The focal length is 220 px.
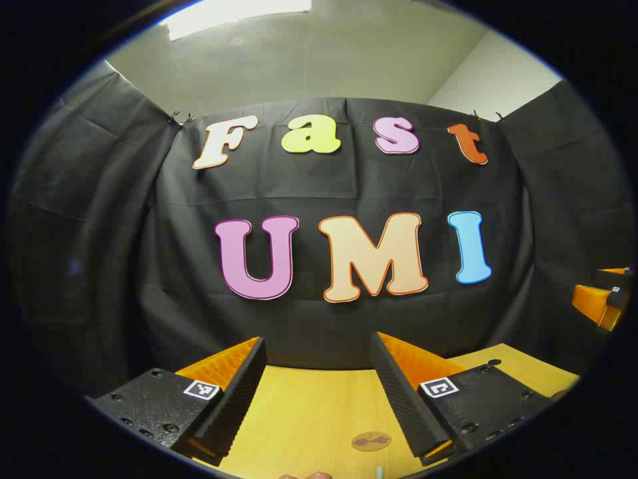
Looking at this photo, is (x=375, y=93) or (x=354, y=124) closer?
(x=354, y=124)

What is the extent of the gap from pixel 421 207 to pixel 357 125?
1.550 feet

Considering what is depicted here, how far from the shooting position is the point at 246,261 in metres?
0.673

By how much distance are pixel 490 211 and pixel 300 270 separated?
0.825m

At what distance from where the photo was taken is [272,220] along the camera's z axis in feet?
2.228

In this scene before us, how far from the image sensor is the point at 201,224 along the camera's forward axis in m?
0.695

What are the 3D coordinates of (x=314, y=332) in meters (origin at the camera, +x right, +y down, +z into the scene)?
(-0.017, 0.349, 0.647)

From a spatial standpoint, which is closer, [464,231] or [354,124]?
[464,231]

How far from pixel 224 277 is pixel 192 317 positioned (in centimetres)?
23.7

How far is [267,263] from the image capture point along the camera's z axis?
2.209 feet

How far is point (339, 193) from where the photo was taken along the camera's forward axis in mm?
710

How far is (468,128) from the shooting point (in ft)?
2.454

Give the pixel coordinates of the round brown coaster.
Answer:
(371, 440)

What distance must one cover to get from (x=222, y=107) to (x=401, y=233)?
1.244 meters

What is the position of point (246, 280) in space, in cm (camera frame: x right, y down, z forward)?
(-23.8, 15.2, 66.2)

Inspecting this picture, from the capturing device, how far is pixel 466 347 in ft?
1.988

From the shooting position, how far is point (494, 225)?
671 mm

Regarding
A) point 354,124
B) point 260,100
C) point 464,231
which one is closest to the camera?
point 464,231
